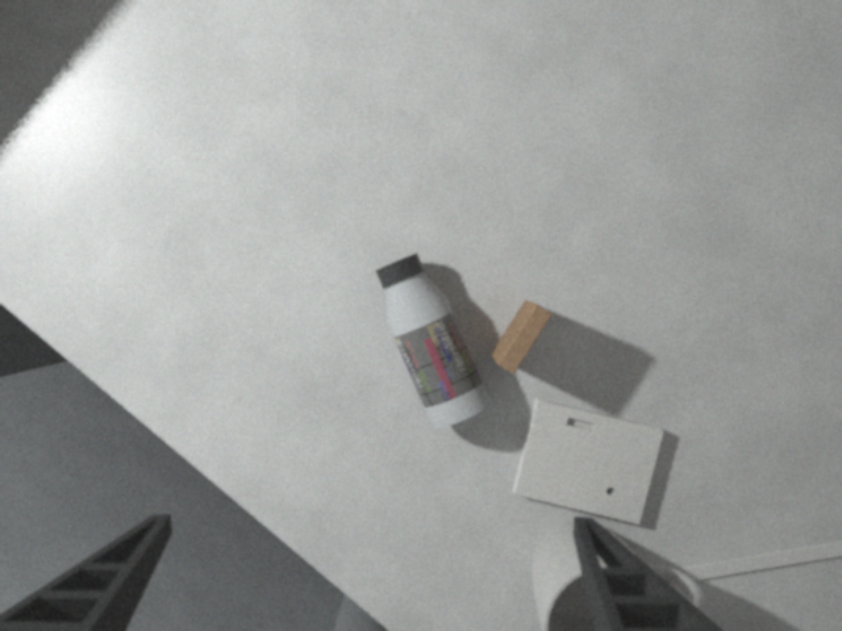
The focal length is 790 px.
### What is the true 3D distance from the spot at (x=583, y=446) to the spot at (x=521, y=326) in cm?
11 cm

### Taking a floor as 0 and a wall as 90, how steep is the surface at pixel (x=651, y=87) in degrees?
0 deg

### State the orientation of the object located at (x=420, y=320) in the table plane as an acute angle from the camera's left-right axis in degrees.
67 deg

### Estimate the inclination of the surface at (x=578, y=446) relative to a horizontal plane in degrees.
0 deg

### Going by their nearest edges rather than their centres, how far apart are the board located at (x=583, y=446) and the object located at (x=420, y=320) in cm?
3 cm

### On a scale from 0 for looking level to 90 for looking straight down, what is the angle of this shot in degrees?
87 deg

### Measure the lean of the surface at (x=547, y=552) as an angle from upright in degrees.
3 deg

